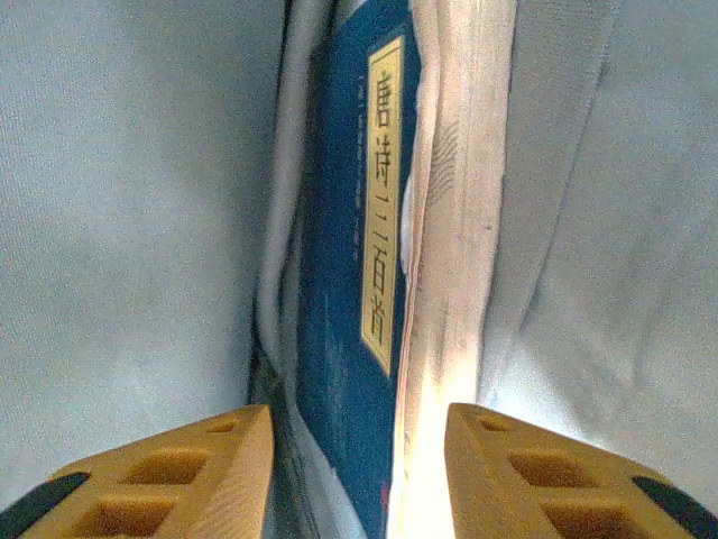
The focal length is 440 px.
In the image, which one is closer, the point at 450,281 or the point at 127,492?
the point at 127,492

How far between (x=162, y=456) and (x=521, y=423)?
0.206 ft

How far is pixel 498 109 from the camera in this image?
0.10 m

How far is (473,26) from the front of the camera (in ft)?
0.34

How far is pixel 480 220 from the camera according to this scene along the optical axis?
110mm

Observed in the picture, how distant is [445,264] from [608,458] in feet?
0.20

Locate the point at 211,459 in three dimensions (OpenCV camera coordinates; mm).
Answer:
(-23, 30, 69)

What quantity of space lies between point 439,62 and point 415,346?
7.6 cm

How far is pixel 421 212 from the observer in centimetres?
12.0

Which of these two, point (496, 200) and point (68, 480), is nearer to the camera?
point (68, 480)

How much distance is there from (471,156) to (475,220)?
1.6cm

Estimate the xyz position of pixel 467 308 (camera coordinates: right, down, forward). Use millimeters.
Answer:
(29, 11, 114)

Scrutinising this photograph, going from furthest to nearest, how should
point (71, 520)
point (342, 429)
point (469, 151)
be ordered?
point (342, 429) > point (469, 151) > point (71, 520)

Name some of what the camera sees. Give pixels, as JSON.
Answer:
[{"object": "dark-blue book", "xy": [348, 292]}]

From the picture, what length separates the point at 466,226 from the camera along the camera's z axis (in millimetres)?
113

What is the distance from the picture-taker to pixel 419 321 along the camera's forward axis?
0.12 metres

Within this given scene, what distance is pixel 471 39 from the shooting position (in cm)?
10.4

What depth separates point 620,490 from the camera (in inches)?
2.37
